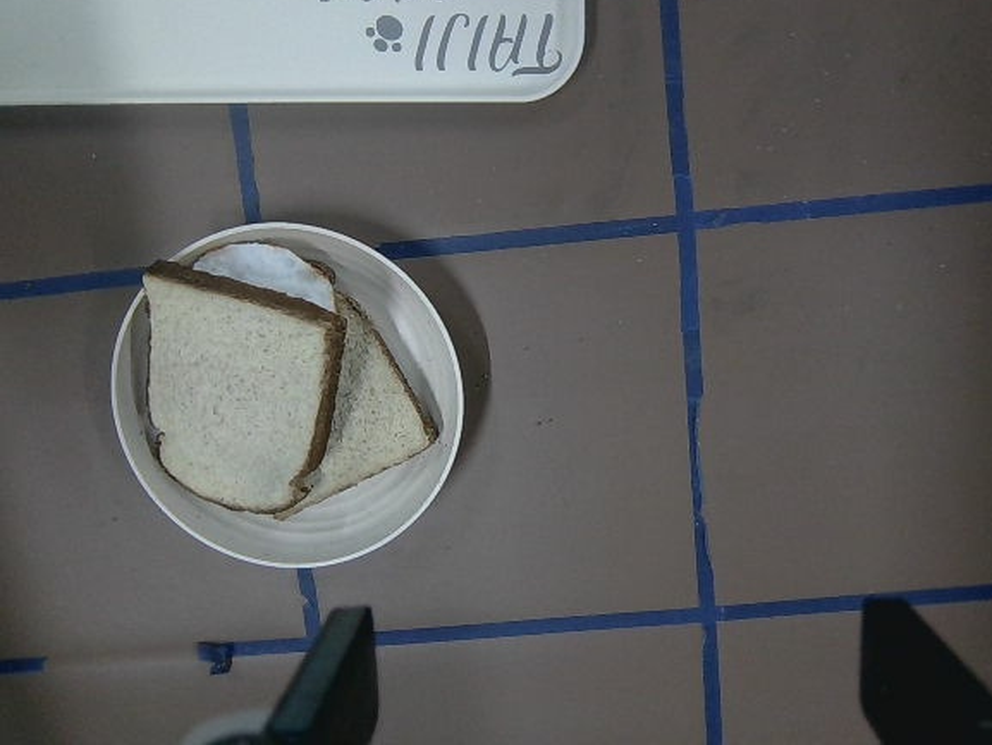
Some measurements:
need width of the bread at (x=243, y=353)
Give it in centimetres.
10.8cm
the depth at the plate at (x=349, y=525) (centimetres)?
47.4cm
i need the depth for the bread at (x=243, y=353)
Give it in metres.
0.427m
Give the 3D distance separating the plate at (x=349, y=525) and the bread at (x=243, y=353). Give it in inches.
4.8in
